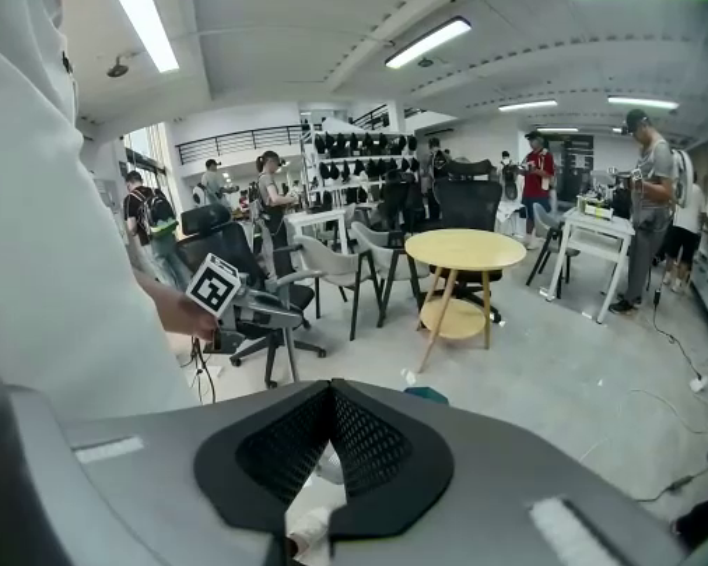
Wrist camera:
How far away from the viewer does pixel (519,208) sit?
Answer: 2.40 meters
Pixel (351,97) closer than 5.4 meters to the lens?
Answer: yes
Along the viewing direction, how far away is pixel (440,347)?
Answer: 1.34 meters
